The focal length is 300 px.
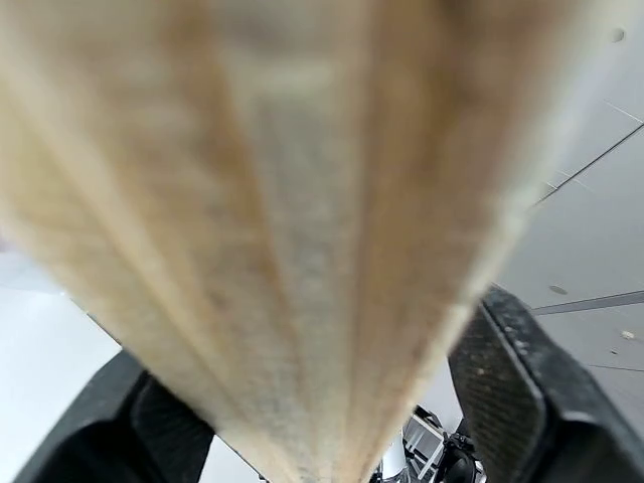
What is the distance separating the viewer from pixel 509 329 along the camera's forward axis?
57 millimetres

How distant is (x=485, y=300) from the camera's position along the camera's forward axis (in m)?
0.063

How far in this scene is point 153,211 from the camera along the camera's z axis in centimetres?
7.5

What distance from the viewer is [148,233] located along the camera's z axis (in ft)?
0.231

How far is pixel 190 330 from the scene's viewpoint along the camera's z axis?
54 mm

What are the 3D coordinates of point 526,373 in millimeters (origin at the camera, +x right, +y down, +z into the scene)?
(37, 22, 59)

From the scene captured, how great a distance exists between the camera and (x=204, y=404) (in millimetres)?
58

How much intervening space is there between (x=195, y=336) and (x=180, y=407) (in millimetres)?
14

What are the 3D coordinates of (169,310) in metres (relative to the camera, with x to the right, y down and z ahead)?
(-0.030, 0.009, 0.056)

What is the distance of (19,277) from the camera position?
59.0cm

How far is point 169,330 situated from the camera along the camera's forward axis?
0.055 meters

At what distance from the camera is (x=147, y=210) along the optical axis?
0.076 metres

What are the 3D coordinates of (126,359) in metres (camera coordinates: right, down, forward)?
(-0.036, 0.017, 0.054)
